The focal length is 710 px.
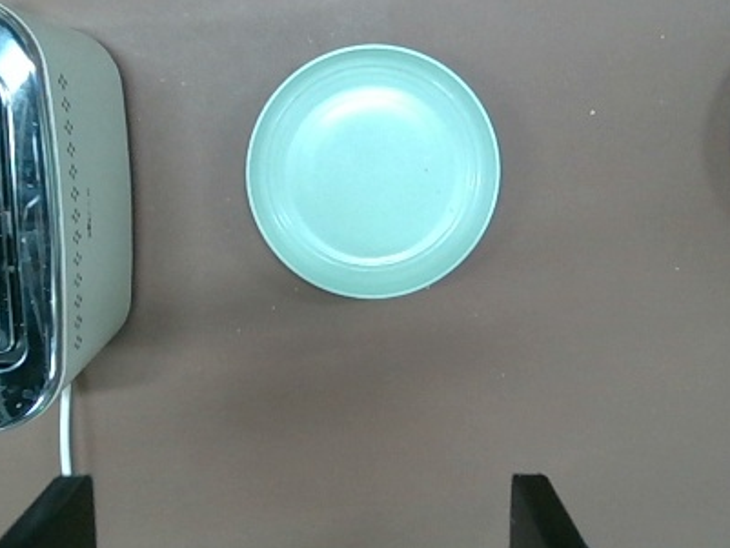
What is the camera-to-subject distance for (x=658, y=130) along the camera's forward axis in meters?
0.583

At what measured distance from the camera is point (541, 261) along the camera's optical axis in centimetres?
60.0

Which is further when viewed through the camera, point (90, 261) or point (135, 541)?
point (135, 541)

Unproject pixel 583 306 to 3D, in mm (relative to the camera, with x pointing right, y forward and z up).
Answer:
(187, 611, -27)

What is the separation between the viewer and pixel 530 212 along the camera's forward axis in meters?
0.589

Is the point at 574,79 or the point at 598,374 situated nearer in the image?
the point at 574,79

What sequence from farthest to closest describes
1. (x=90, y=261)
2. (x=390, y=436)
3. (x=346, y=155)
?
(x=390, y=436)
(x=346, y=155)
(x=90, y=261)

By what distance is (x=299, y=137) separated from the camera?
1.819ft

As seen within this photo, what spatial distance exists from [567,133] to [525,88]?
0.170 feet

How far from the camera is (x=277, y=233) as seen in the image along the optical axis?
0.560 m

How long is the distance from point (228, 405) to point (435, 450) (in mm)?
184

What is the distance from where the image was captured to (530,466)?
0.639 m

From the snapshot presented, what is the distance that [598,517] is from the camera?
0.655 m

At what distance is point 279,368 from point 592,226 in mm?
290

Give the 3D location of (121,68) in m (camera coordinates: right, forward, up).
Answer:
(-0.192, 0.541, 0.162)

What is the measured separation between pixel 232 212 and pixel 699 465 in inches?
18.61

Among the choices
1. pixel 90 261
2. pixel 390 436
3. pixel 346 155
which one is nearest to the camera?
pixel 90 261

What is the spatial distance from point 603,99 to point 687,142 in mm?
82

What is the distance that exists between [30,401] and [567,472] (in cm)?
45.2

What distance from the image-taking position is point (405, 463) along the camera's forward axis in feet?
2.065

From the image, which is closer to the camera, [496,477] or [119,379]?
[119,379]

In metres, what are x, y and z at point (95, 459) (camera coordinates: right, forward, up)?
(-0.230, 0.608, -0.158)

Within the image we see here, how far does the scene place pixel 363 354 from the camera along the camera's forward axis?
60.5 cm
